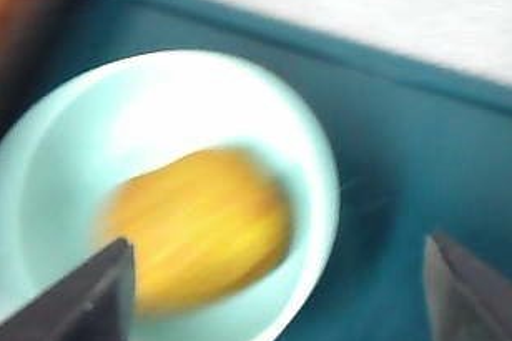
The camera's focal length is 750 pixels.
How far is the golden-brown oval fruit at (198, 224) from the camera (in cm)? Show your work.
Physical span ≈ 5.1 cm
Edge pixels: (171, 163), (230, 295)
Apparent span = √((230 − 171)² + (295 − 163)²) = 145 px
Distance = focal length × physical span ÷ apparent span = 750 × 5.1 ÷ 145 = 26.4 cm
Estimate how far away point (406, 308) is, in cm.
28.4
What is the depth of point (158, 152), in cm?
30.3
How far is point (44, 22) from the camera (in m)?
0.36
